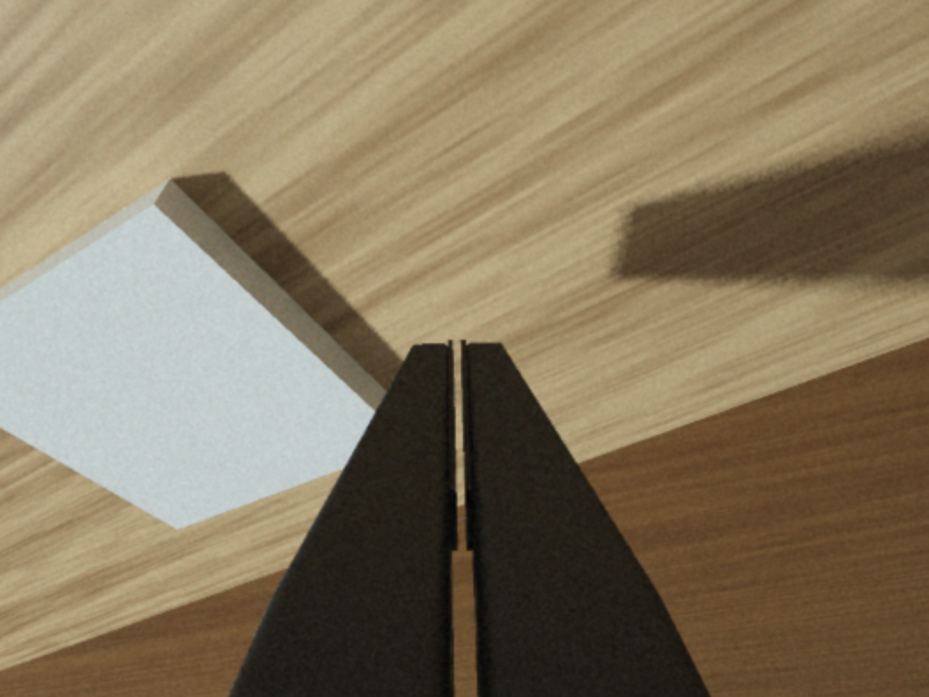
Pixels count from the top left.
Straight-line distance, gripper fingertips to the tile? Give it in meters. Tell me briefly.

My estimate: 0.065 m.

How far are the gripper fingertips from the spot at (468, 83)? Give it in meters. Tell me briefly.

Approximately 0.043 m.

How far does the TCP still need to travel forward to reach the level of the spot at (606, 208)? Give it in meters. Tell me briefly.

Still 0.027 m.

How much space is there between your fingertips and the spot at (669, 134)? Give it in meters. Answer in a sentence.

It measures 0.050 m.

